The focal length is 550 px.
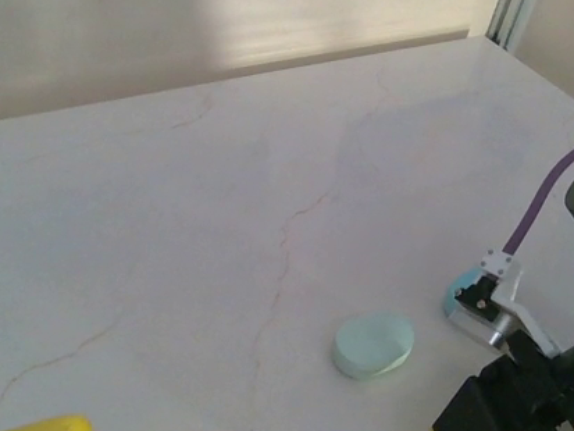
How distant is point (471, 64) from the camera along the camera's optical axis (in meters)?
0.748

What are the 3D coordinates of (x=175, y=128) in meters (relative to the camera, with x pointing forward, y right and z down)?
(0.574, -0.113, -0.089)

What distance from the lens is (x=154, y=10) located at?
583 mm

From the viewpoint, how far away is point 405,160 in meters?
0.574

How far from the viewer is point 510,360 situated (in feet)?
0.920

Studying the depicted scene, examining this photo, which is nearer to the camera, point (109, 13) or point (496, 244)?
point (496, 244)

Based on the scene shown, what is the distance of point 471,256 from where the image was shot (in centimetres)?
48.0

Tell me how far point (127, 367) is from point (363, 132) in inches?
14.00

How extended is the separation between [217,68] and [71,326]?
37.5 centimetres

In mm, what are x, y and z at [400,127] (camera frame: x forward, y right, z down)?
(616, 130, -100)

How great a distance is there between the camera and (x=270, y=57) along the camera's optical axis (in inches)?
27.18

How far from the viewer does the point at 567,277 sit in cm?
47.2

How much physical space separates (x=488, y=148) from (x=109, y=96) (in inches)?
16.76

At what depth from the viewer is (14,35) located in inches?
21.08

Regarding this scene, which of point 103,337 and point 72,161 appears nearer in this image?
point 103,337

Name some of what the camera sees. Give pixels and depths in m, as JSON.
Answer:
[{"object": "pale blue case", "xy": [374, 345], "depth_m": 0.387}]

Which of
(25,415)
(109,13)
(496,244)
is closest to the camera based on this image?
(25,415)

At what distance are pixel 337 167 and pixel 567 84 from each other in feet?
1.526
